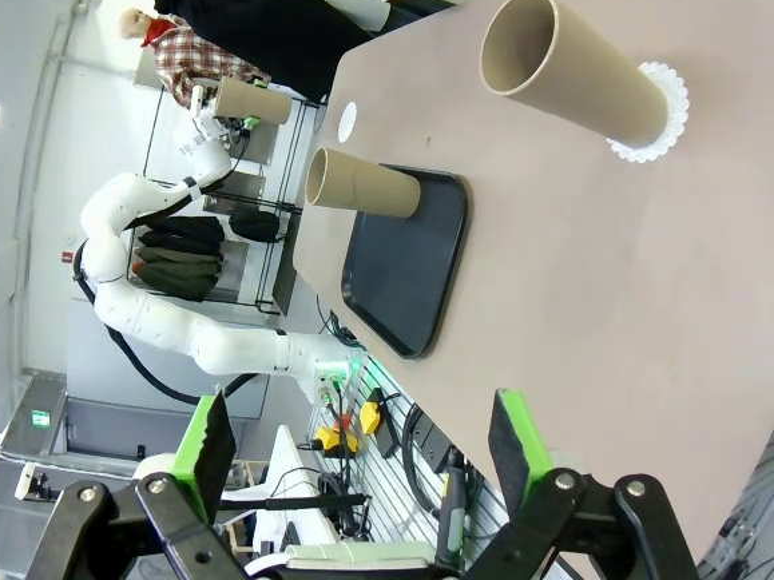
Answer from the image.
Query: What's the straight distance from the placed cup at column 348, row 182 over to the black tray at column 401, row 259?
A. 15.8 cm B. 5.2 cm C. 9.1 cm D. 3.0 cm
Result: A.
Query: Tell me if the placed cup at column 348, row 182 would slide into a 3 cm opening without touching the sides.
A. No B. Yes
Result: A.
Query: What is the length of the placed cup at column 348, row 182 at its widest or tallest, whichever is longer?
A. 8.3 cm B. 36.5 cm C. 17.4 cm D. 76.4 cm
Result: C.
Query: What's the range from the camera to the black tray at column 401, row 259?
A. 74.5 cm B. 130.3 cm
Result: A.
